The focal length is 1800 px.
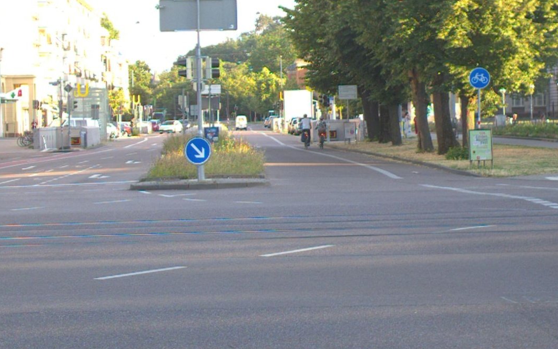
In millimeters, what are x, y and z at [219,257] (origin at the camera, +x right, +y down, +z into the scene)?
(-662, 901, 19820)

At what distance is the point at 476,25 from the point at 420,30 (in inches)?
74.4

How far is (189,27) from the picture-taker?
151 feet

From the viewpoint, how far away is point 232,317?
561 inches

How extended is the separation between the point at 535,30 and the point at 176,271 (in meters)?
43.3

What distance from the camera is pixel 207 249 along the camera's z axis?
68.7 feet

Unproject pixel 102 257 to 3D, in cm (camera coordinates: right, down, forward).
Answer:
(-195, 91, 1988)

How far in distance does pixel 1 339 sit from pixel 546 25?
48.3 meters

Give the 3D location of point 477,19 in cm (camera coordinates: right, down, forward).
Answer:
(630, -490, 5747)

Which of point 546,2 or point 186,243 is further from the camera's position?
point 546,2

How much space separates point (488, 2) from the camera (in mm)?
56546

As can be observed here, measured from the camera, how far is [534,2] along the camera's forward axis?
60346mm

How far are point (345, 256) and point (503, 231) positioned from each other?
379 cm

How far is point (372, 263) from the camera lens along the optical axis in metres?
19.0

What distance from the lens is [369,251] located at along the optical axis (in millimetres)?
20370

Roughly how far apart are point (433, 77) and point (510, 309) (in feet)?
196

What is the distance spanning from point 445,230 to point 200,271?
19.5 feet

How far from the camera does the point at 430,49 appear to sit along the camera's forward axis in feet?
202

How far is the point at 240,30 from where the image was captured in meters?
46.1
